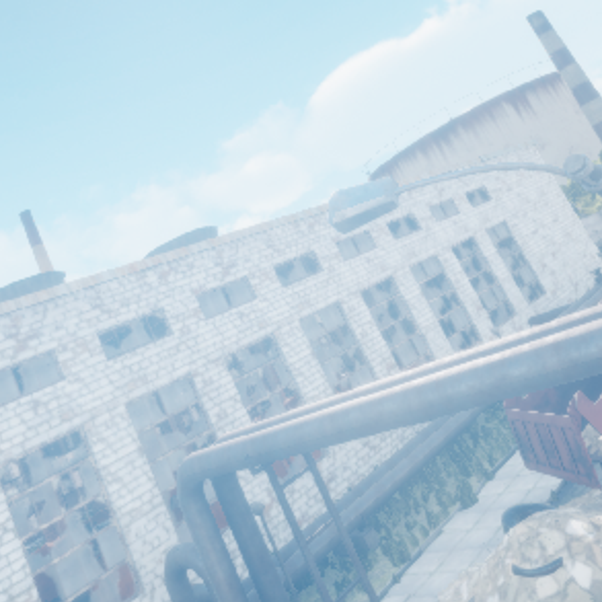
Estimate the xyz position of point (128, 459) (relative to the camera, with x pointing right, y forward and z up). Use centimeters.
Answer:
(-564, 2201, -486)

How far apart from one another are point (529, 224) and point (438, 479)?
26577mm

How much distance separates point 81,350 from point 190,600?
8.17 meters

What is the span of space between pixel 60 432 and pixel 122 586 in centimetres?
623

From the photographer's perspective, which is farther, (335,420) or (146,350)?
(146,350)

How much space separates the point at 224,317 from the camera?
1037 inches

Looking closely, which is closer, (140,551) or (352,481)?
(140,551)

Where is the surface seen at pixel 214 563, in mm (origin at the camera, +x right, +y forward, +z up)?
(-1907, 14980, -5300)

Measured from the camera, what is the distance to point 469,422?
26.7 m

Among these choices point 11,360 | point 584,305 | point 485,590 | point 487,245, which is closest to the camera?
point 485,590

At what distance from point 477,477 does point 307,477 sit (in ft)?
21.3

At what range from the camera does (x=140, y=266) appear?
24.2m

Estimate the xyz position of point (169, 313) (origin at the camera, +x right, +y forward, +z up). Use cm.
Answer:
(-499, 2470, -33)

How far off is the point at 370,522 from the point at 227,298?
2931 centimetres

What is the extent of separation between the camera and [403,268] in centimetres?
3502

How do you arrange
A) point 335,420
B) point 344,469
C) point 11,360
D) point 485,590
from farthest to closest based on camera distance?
point 344,469, point 11,360, point 485,590, point 335,420

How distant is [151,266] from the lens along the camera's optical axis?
80.2 feet

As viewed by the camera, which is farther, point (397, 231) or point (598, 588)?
point (397, 231)

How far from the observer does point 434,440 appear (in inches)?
989

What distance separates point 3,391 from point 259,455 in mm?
29817

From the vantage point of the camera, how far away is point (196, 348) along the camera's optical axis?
25011 mm

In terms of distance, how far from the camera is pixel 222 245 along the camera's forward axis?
90.1 ft

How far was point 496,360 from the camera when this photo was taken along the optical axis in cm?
923
